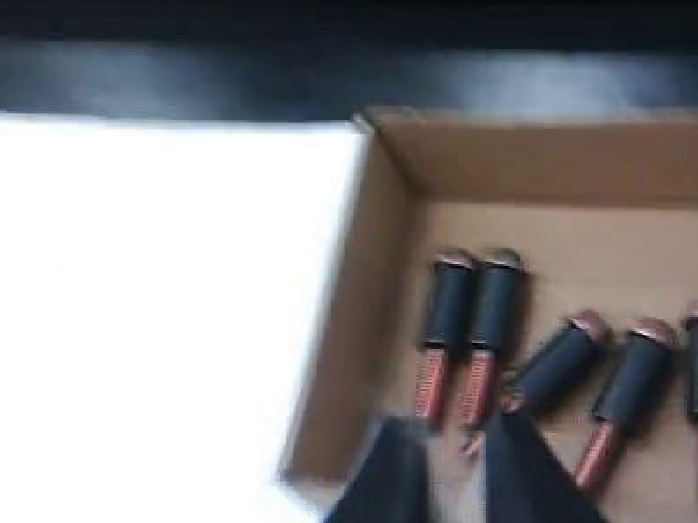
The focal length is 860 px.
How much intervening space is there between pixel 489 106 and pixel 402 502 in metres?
0.366

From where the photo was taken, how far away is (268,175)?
45.0 centimetres

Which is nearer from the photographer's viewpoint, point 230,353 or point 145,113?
point 230,353

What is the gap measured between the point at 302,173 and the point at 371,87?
74 millimetres

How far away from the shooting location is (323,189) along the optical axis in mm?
432

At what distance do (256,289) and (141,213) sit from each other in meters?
0.093

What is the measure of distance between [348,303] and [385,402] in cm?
4.4

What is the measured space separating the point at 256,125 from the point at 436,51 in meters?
0.109

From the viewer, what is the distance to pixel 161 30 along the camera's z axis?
0.569 meters

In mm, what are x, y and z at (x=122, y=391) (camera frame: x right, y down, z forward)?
(-99, 57, 395)

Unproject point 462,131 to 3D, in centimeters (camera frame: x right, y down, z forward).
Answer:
(4.9, -5.6, 36.9)

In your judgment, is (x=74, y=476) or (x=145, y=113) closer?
(x=74, y=476)

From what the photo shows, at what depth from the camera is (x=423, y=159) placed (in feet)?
1.271

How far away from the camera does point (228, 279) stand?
41.6cm

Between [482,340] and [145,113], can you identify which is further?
[145,113]

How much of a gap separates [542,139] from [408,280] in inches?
3.39

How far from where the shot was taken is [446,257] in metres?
0.375

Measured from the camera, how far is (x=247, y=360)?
38.3 cm

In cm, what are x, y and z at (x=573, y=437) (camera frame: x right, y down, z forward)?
(8.5, 6.7, 32.2)

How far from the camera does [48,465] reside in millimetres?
383

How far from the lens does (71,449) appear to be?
15.12 inches
